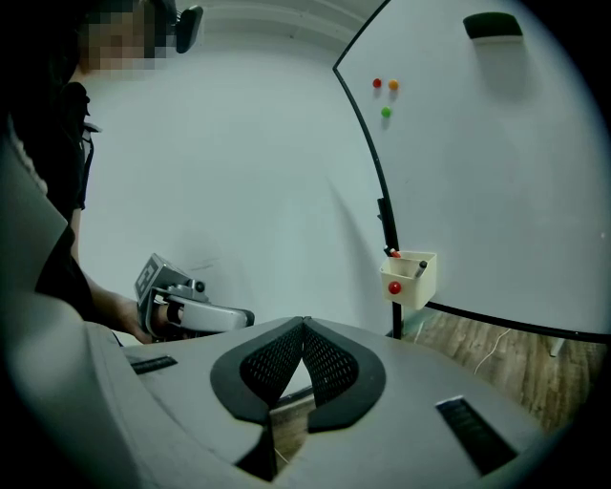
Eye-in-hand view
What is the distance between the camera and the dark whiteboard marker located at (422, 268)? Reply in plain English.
By my estimate, the dark whiteboard marker located at (422, 268) is 227 millimeters from the camera.

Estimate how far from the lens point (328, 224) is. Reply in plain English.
In this image, the depth of point (328, 224) is roughly 822 millimeters.

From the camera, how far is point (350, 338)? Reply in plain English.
Seen from the camera, point (350, 338) lies at a depth of 70 millimeters.

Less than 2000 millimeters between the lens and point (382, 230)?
Yes.

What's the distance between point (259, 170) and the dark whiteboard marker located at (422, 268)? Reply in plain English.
Straight-line distance, point (259, 170) to the dark whiteboard marker located at (422, 268): 772 millimeters.

